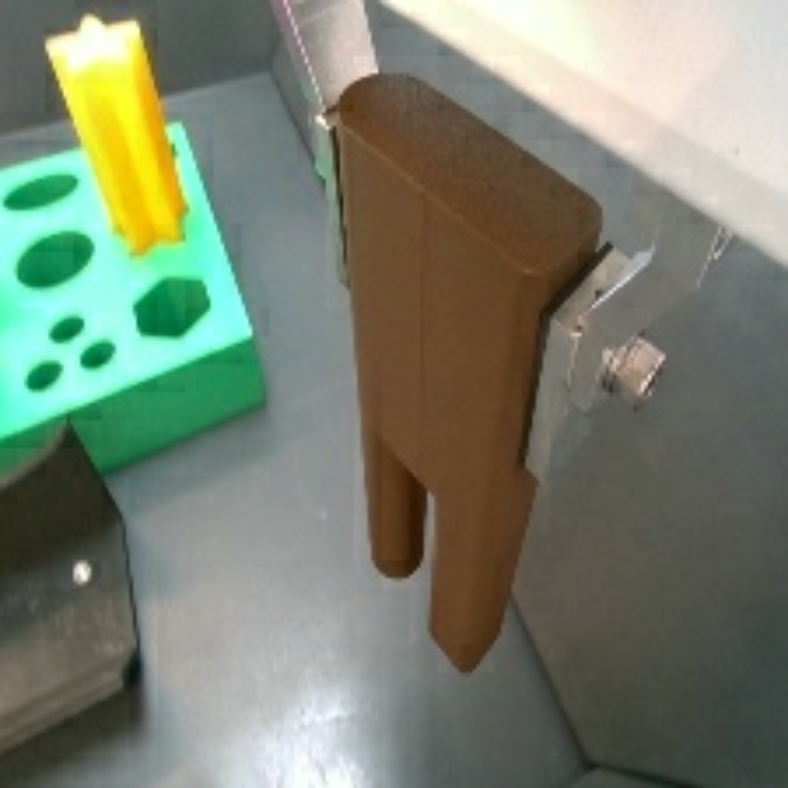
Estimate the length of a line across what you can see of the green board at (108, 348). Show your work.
True span: about 22.8 cm
Edge pixels: (62, 157), (135, 460)
Span in the image = sqrt((135 - 62)^2 + (460 - 157)^2) = 312 px
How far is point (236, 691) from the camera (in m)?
0.300
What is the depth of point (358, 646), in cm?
31.4
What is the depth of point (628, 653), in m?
0.273
